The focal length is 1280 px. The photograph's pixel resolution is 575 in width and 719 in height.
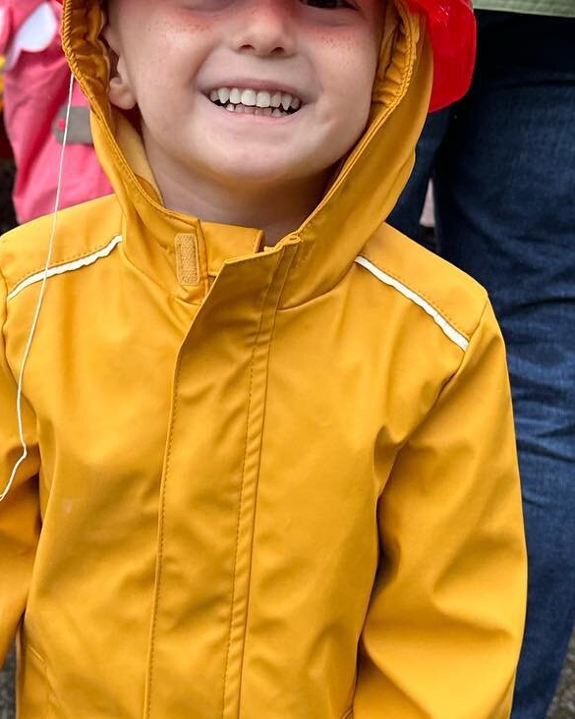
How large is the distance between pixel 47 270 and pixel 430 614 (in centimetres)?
49

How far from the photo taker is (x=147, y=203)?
115 cm

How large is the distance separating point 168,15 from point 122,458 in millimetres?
405

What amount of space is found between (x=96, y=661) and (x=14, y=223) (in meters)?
3.98

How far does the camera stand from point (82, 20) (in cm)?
122

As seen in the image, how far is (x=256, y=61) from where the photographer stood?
3.66 feet

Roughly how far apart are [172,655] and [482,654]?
0.29m

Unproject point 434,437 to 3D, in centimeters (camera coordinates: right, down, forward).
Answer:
(14, 7, 123)

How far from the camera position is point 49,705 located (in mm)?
1287

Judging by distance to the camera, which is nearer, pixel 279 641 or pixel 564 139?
pixel 279 641

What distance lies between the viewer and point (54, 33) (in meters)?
2.67

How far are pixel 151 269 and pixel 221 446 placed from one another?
6.9 inches

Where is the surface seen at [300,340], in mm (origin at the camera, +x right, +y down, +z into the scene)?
(11, -19, 1190)

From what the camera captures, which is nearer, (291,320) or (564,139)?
(291,320)

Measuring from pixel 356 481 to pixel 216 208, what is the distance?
292 mm

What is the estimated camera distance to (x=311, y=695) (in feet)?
4.07

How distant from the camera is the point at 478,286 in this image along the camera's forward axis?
127cm

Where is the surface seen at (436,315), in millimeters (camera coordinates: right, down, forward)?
(142, -43, 1235)

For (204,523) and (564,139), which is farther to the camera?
(564,139)

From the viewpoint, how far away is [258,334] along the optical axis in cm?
117

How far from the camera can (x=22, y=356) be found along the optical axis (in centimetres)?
119
